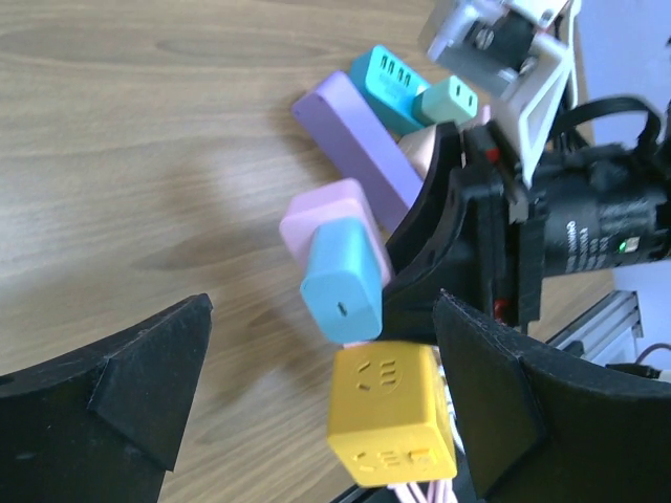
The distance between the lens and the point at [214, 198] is 0.310m.
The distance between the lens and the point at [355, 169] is 0.363m.
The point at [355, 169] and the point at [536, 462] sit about 0.311m from each other.
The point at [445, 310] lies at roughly 0.138m from the camera.
